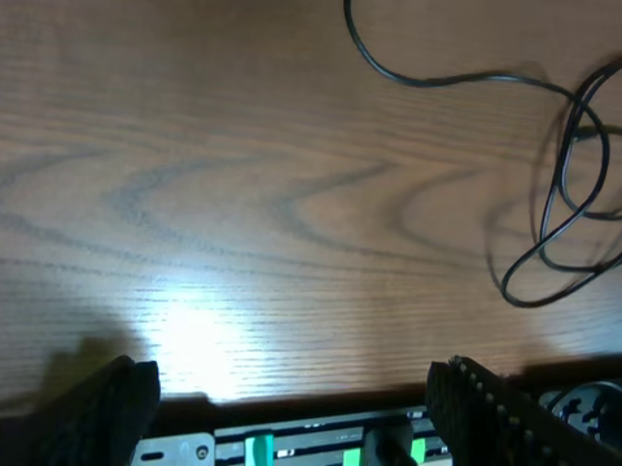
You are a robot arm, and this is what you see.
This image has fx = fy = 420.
Can you tell how far the spot at (185, 250) is from the camera?
Approximately 30.7 centimetres.
what's the real distance the spot at (145, 316) to the spot at (281, 363)
Approximately 11.6 centimetres.
I need to know which is nearer the camera, the spot at (456, 374) or the spot at (323, 99).
The spot at (456, 374).
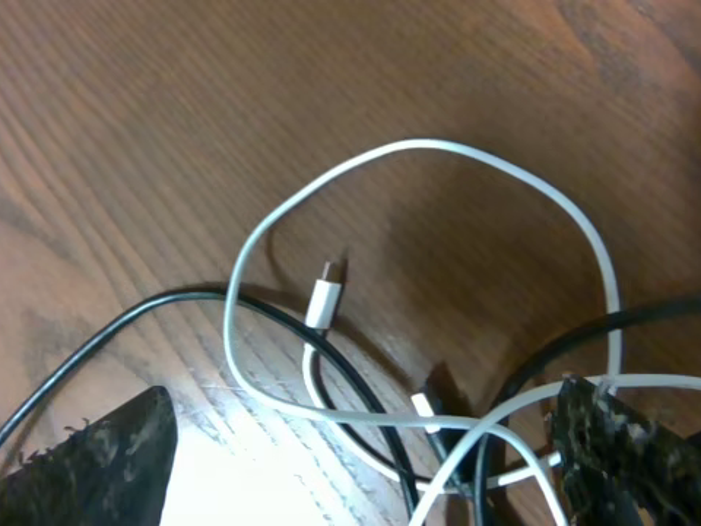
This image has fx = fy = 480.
Can you tell how far the spot at (687, 235) is from the camera?
Approximately 14.8 centimetres.
what's the real distance the spot at (687, 235) to the spot at (377, 383)
Approximately 11.1 centimetres.
I need to know which is nearer the camera, the spot at (48, 168) or the spot at (377, 383).
The spot at (377, 383).
